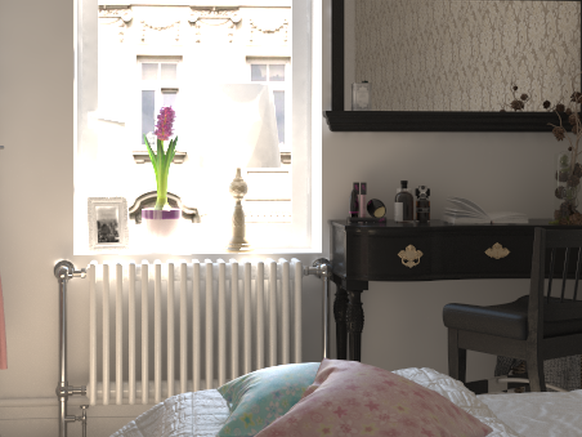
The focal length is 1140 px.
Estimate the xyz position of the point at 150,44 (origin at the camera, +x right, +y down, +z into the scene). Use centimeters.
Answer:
(-57, -70, 453)

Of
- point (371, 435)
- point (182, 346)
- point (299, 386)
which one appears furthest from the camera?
point (182, 346)

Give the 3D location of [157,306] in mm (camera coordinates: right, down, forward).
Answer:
(-490, 320, 4182)

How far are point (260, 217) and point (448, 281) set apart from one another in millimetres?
793

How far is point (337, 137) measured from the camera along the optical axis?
14.5ft

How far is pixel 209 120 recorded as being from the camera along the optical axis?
4.33 metres

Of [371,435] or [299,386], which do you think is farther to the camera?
[299,386]

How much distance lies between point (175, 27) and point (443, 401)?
2.75 meters

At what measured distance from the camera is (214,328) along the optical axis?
4.38 metres

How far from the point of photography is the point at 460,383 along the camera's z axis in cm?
271

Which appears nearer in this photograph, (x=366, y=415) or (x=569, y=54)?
(x=366, y=415)

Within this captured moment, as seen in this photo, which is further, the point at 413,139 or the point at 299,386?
the point at 413,139

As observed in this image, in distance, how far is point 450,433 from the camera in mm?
2077

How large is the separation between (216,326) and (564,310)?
4.53ft

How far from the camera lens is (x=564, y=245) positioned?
350 cm

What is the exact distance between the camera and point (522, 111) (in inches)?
175

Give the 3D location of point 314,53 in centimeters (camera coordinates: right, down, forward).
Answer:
(10, -66, 454)

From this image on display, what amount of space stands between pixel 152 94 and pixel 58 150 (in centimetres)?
50

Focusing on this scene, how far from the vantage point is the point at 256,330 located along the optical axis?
428 centimetres

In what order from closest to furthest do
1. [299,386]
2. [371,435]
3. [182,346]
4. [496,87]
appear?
[371,435], [299,386], [182,346], [496,87]

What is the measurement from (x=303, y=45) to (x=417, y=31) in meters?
0.48

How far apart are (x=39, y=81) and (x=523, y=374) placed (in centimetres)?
205

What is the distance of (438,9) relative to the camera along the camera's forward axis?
443cm
